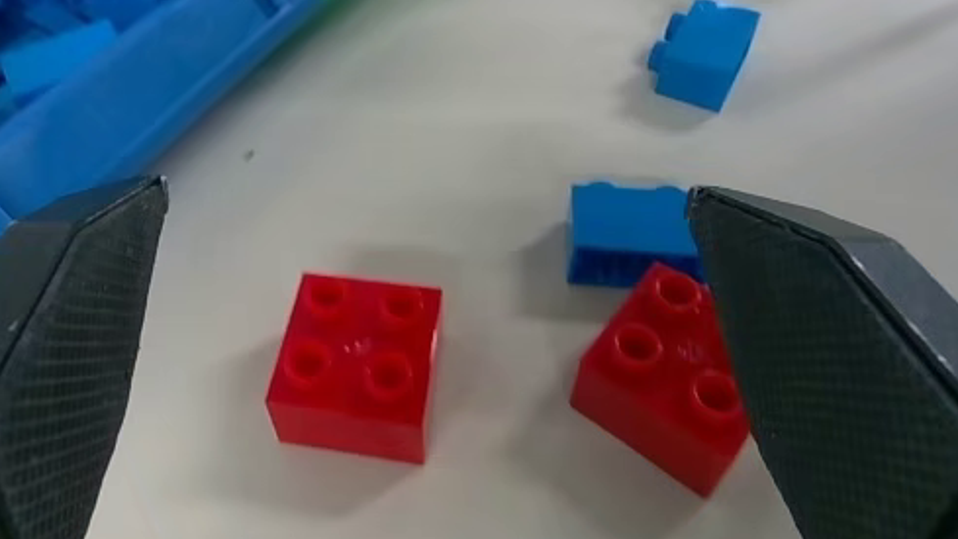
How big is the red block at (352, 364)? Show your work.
Physical size ≈ 3.6 cm
Endpoints: (342, 451), (364, 278)
Size in pixels = √((364 − 342)² + (451 − 278)²) = 174 px
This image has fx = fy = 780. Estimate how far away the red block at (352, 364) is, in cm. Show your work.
Distance = focal length × physical size ÷ size in pixels = 780 × 3.6 ÷ 174 = 16.1 cm
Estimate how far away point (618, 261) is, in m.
0.18
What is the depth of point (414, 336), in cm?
15.7
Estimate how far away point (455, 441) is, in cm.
16.1
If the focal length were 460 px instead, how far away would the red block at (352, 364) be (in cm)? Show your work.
Distance = focal length × physical size ÷ size in pixels = 460 × 3.6 ÷ 174 = 9.5 cm
